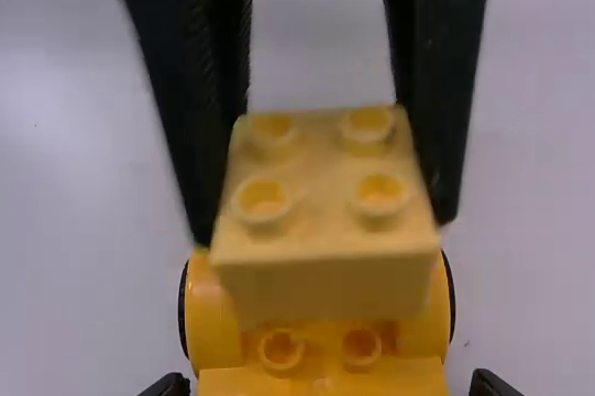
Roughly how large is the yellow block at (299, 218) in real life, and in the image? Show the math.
Real size ≈ 3.3 cm
Edges: (216, 224), (430, 209)
Size in the image = √((430 − 216)² + (224 − 209)²) = 215 px
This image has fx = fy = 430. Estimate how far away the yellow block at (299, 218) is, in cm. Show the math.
Distance from the camera = focal length × real size ÷ size in the image = 430 × 3.3 ÷ 215 = 6.6 cm
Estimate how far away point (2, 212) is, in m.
0.14
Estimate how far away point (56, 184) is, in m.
0.15
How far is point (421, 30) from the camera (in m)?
0.06
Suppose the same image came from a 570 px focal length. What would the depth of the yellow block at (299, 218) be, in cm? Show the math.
Distance from the camera = focal length × real size ÷ size in the image = 570 × 3.3 ÷ 215 = 8.7 cm
